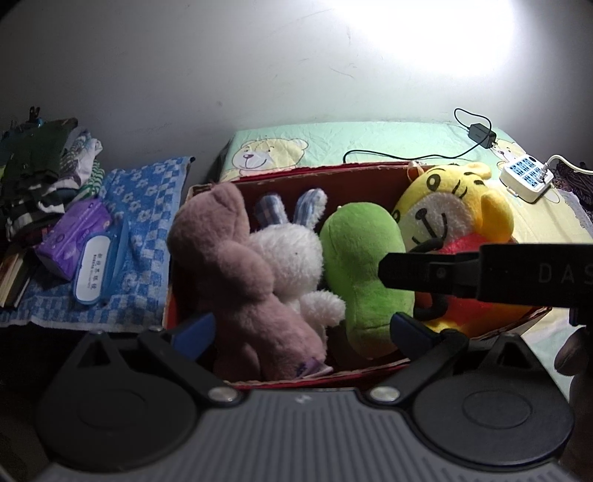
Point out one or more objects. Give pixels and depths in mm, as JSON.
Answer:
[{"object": "bear-print quilt", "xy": [334, 139], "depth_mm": 561}, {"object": "red box", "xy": [297, 171], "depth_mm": 264}]

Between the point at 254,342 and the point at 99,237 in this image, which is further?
the point at 99,237

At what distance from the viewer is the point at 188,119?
58.0 centimetres

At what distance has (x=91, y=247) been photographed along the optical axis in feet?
1.257

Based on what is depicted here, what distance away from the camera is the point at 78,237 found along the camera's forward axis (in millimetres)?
363

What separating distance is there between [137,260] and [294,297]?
12.26 inches

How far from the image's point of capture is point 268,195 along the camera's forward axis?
10.35 inches

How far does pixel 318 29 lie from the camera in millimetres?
451

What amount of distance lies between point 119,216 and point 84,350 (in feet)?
1.573

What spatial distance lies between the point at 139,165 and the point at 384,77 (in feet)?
2.235

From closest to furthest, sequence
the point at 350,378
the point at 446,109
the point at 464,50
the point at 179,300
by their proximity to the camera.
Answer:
the point at 350,378
the point at 179,300
the point at 464,50
the point at 446,109

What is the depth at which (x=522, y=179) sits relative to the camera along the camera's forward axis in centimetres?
41.6

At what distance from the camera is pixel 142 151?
24.27 inches

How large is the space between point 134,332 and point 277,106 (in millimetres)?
550

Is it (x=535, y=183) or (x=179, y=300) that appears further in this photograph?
(x=535, y=183)

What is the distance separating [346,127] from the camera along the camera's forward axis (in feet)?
1.968

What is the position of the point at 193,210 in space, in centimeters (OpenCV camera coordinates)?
(-7.7, -2.4, 17.7)

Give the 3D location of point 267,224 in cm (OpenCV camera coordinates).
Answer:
(-3.7, -2.1, 26.3)
